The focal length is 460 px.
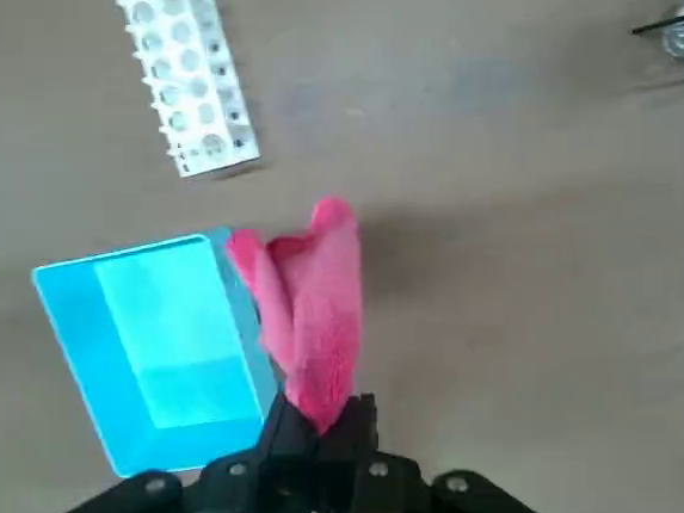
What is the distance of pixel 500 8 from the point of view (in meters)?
0.539

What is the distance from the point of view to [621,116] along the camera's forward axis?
55.4cm

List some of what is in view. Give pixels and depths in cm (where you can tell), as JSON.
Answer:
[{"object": "white test-tube rack", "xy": [188, 78], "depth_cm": 50.8}, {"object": "table", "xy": [504, 278], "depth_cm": 62.2}, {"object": "pink rag", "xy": [313, 308]}, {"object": "light-blue storage box", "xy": [147, 351], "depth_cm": 71.3}]

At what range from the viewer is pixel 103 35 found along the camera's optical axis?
0.598 metres

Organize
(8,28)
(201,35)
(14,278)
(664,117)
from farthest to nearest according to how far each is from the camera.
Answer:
(14,278)
(8,28)
(664,117)
(201,35)

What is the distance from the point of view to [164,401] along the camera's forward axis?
0.734m

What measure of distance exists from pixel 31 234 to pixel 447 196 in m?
0.599

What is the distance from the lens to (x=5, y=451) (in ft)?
2.616

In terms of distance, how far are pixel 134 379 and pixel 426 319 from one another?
46.5cm

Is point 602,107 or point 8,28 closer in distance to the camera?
point 602,107

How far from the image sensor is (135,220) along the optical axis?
65.9 centimetres

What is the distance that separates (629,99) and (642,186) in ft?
0.356

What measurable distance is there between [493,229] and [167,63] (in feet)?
1.431

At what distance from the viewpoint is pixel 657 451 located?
0.664 meters

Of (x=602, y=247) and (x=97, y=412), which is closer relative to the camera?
(x=602, y=247)

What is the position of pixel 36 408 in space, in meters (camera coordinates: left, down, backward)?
(0.509, 0.254, -0.766)

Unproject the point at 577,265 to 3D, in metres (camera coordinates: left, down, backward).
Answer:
(-0.314, 0.012, -0.606)

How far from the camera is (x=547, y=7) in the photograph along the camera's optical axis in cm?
53.3
